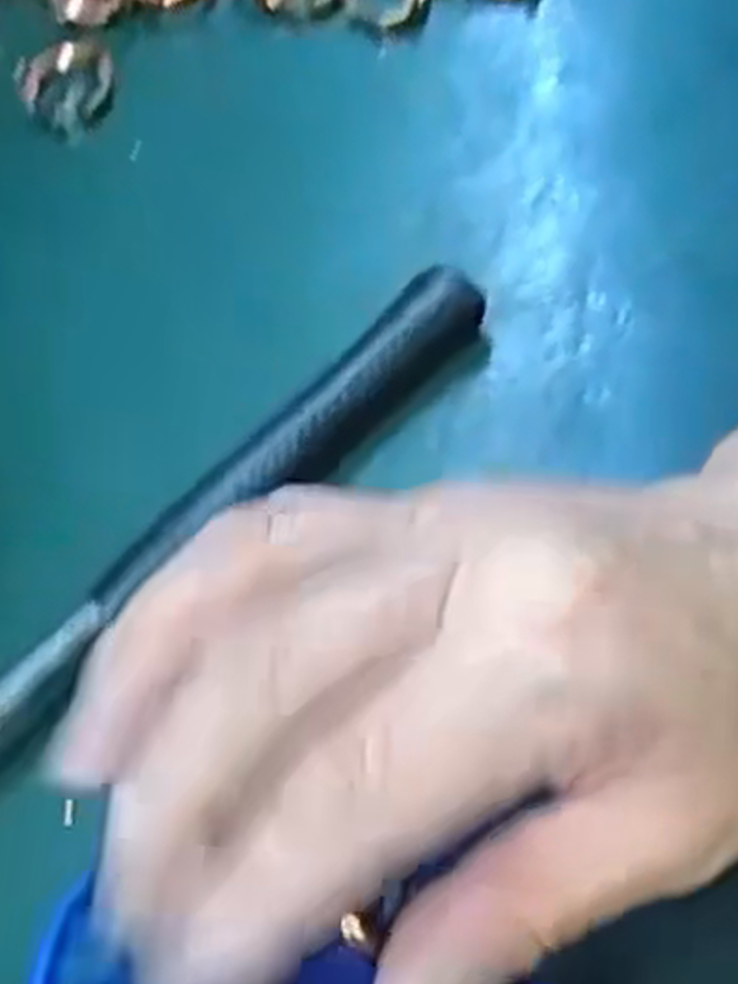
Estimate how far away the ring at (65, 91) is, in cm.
40.7
